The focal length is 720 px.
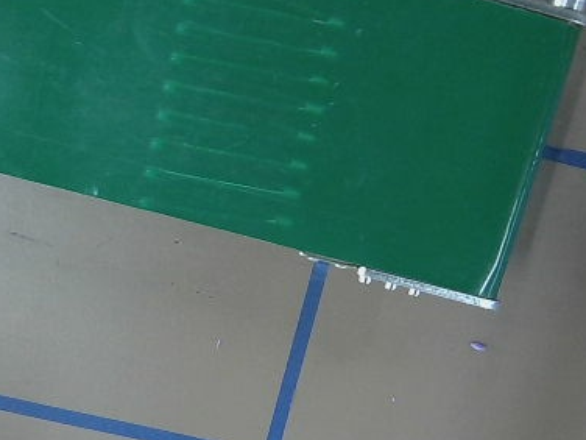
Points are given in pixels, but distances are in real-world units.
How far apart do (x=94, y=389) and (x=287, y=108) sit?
0.225m

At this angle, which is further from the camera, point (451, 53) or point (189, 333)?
point (189, 333)

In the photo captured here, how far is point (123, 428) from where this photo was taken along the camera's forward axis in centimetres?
46.4

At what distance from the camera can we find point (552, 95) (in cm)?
38.7

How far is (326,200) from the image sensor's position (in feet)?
1.262

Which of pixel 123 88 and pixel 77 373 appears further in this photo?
pixel 77 373

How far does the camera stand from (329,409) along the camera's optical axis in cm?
47.2

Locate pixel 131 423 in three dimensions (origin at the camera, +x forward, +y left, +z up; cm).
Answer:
(46.4, 10.6, -13.4)

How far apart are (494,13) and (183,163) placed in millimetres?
177

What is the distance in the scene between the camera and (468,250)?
39.3 cm

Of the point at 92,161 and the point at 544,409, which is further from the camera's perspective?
the point at 544,409

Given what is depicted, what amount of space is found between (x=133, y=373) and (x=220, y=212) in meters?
0.146

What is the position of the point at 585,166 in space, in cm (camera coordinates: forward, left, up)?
(46.5, -18.4, 3.4)

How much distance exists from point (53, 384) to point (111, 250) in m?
0.097

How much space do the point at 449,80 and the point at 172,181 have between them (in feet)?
0.504

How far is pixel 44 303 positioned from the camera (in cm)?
45.1

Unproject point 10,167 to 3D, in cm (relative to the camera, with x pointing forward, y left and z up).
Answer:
(37.0, 14.7, 2.7)

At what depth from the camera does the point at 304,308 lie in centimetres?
46.3

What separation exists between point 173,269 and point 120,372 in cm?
7.7

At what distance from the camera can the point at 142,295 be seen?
1.491 feet

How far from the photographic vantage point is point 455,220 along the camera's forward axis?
0.391m
